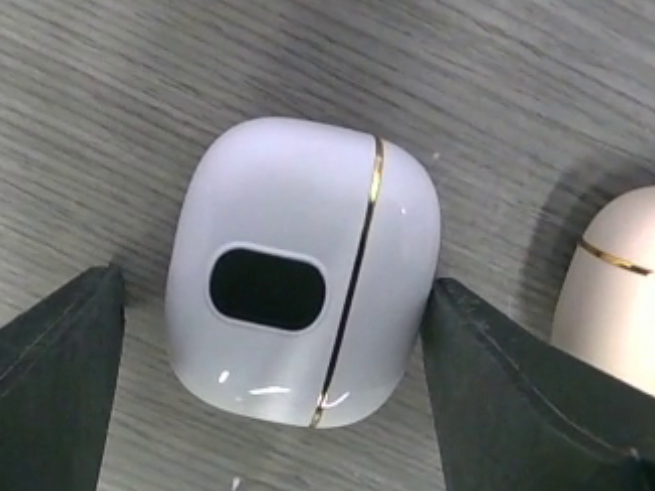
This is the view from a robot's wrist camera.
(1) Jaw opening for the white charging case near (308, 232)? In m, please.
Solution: 0.044m
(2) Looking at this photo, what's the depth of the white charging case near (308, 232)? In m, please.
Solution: 0.126m
